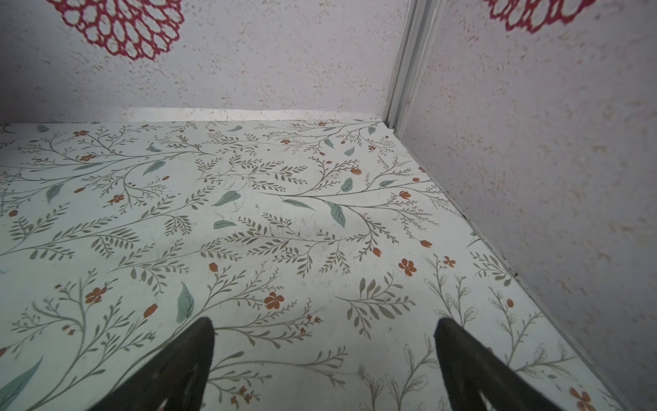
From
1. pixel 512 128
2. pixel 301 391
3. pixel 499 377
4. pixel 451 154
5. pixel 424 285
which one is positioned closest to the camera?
pixel 499 377

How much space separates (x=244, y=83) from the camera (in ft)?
1.389

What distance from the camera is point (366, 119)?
478mm

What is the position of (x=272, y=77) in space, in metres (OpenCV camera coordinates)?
(-0.097, -0.216, 0.428)

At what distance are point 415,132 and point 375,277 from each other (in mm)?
349

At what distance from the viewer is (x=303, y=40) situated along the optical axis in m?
0.404

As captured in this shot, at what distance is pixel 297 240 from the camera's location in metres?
0.242

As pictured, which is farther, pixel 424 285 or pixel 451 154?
pixel 451 154

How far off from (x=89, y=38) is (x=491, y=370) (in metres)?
0.560

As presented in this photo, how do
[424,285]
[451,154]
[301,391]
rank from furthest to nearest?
[451,154] > [424,285] > [301,391]

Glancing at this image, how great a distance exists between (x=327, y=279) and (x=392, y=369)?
0.263ft

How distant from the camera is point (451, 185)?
394mm

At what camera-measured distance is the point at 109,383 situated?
0.481 ft

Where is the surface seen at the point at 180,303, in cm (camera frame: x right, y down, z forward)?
(-11.6, 7.6, 18.5)

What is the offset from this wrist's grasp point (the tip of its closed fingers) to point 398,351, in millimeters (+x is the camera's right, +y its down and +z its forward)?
(56, 55, 81)

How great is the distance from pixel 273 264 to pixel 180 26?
15.16 inches

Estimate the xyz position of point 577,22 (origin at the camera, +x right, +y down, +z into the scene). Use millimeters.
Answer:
(246, -163, 223)

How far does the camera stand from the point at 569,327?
25.2cm

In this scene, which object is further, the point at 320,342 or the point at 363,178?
the point at 363,178

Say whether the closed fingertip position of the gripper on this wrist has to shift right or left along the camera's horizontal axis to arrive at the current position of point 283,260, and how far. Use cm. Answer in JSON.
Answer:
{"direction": "left", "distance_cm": 4.1}

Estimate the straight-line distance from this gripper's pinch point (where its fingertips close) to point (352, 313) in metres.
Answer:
0.106

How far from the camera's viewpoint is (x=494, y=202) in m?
0.323

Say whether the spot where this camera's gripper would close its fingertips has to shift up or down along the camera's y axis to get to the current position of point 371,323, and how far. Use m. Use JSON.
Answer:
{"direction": "down", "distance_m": 0.042}

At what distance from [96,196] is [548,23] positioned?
1.727 feet

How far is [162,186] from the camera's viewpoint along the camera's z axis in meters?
0.281

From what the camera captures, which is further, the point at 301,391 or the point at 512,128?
the point at 512,128

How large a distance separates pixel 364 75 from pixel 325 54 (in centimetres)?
8.8
